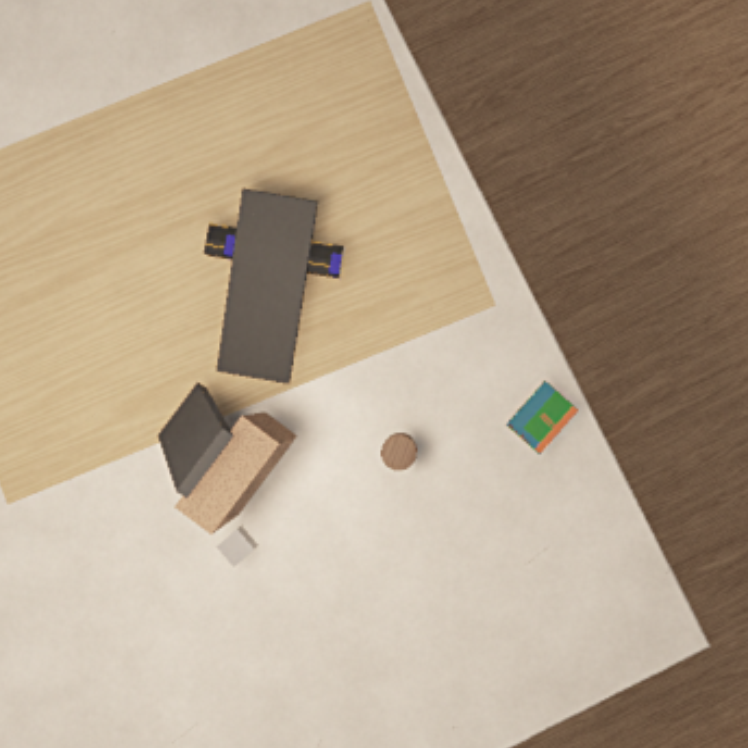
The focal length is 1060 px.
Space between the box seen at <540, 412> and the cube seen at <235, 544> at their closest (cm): 27.3 cm
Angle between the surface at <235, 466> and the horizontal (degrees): 0 deg
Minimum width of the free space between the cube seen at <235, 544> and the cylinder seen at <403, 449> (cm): 15.2 cm
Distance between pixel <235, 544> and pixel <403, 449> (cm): 18.8 cm
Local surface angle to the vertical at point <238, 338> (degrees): 78 deg
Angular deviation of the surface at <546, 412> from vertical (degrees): 90 deg
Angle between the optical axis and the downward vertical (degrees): 3 deg
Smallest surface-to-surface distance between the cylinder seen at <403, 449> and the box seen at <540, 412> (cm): 9.1 cm
